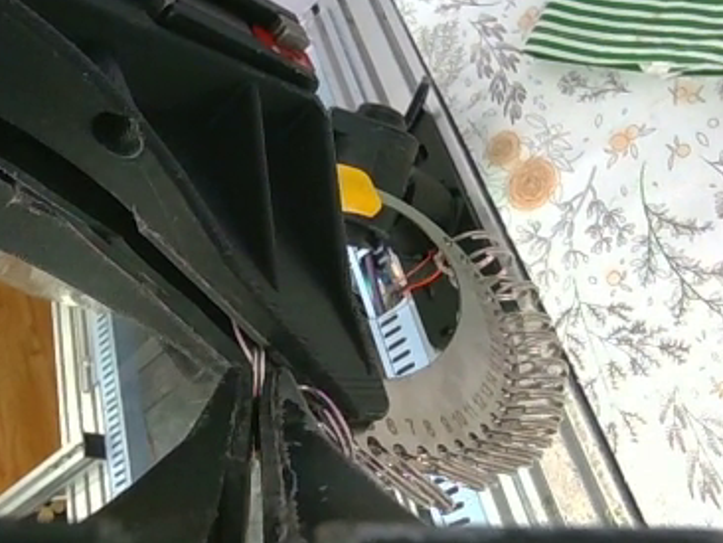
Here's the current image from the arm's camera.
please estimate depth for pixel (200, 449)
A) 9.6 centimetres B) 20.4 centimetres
A
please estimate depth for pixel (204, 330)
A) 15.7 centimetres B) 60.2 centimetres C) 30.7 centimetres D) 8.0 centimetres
A
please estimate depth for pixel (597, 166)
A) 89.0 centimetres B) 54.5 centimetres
B
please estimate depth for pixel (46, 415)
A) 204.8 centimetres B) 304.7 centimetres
A
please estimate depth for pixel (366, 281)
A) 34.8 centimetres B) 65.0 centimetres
B
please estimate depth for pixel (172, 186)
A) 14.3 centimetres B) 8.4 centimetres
A
